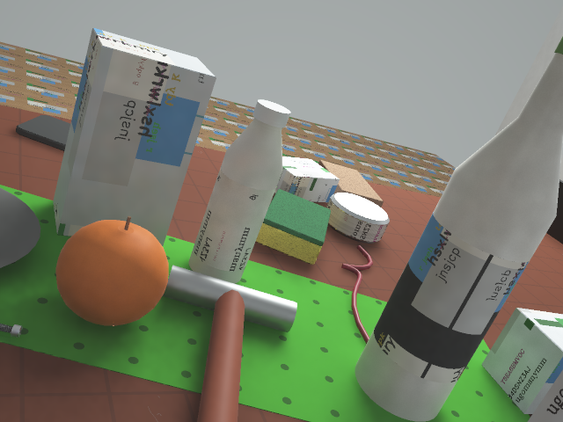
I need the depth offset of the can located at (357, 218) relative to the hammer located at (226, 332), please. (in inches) 12.2
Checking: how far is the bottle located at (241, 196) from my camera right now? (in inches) 19.2
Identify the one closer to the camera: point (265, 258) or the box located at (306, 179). point (265, 258)
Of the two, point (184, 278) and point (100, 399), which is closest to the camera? point (100, 399)
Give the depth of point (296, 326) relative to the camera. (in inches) 19.8
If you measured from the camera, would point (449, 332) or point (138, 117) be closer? point (449, 332)
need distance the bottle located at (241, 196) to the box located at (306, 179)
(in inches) 11.9
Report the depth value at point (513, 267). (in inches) 15.4
